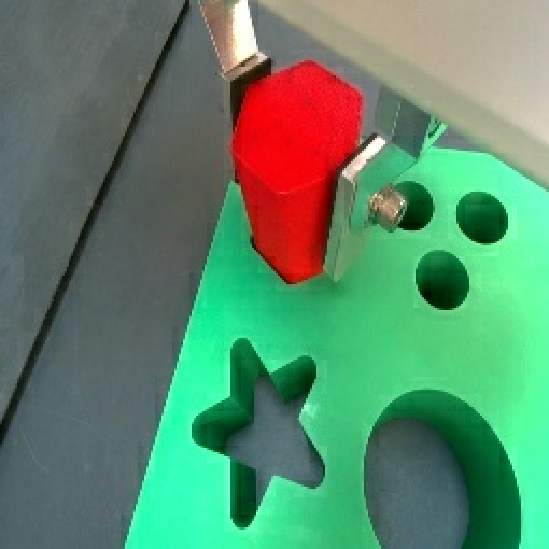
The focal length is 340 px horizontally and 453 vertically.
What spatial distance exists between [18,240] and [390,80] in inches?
9.55

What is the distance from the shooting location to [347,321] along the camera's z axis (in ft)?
0.485

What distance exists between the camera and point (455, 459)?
165 mm

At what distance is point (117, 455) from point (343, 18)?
19.9 cm

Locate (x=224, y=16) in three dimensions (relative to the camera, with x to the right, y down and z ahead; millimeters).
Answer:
(-19, -76, 131)

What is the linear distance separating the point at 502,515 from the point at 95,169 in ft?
0.940

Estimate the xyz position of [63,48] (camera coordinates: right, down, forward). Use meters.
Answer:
(-0.159, -0.128, 0.249)

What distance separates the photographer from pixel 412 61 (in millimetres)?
64

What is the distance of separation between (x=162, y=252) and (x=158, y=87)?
0.431 ft

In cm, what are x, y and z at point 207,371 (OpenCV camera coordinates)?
(-3.0, 3.2, 14.9)

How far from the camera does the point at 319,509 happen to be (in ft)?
0.408

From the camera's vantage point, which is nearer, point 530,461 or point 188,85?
point 530,461

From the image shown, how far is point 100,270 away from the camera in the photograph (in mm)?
238

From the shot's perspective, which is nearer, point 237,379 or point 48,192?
point 237,379

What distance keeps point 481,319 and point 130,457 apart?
0.613 feet

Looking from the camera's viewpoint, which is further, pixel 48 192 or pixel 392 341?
pixel 48 192

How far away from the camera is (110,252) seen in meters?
0.242

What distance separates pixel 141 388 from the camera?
20.3 centimetres

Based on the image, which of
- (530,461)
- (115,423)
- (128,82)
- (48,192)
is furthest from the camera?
(128,82)

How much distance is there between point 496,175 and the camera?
0.533ft

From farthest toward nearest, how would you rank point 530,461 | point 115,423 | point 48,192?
point 48,192 > point 115,423 > point 530,461

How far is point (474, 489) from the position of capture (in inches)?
5.94

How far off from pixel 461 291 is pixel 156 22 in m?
0.300
